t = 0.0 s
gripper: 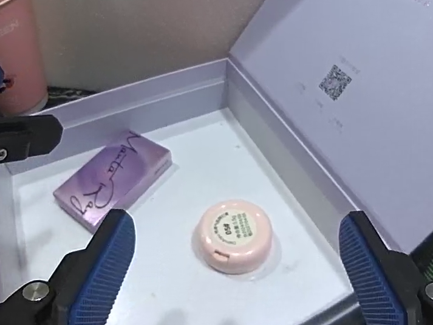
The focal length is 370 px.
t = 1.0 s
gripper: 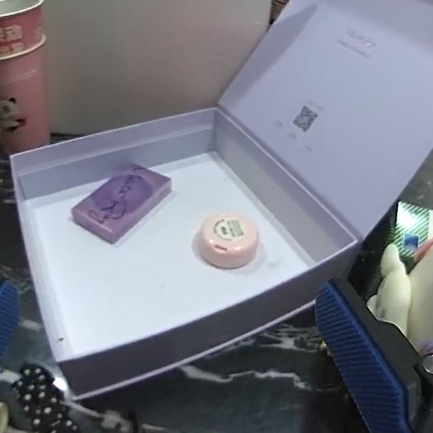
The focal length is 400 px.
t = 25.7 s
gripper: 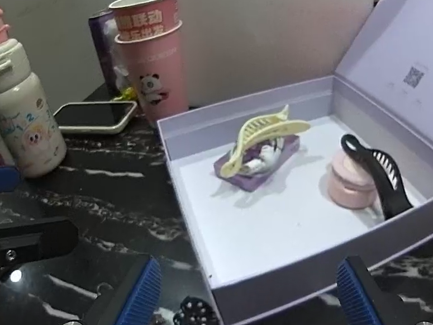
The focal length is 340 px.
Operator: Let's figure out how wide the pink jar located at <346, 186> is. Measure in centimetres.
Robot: 5.5 cm
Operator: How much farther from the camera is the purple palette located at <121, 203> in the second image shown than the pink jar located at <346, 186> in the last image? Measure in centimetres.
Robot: 6.5 cm
